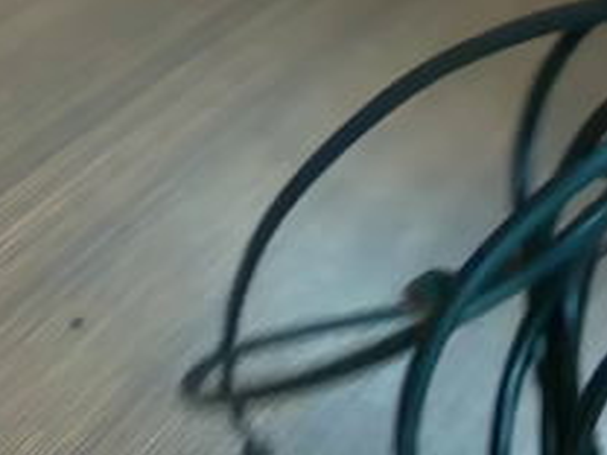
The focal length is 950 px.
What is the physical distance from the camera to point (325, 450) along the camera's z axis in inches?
16.03

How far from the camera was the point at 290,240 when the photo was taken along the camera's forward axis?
0.449 metres

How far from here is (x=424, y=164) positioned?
0.512 meters

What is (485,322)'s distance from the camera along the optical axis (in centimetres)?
47.9

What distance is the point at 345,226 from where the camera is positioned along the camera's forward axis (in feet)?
1.537

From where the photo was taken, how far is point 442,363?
0.456 m

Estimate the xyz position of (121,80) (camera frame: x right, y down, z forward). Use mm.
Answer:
(-87, -70, 449)

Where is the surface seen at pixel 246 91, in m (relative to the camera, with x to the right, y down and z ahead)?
(-0.029, -0.069, 0.480)

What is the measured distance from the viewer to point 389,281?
464mm

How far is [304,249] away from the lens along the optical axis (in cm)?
45.1

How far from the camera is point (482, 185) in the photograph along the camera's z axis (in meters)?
0.524

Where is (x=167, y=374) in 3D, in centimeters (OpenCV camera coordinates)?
(-5.6, 6.0, 39.2)

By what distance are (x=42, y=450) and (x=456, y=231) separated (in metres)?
0.242

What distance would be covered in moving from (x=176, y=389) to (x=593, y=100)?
0.354m

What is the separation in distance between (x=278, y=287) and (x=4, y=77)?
0.156 metres

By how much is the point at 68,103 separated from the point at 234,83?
89 millimetres

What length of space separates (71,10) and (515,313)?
269 millimetres
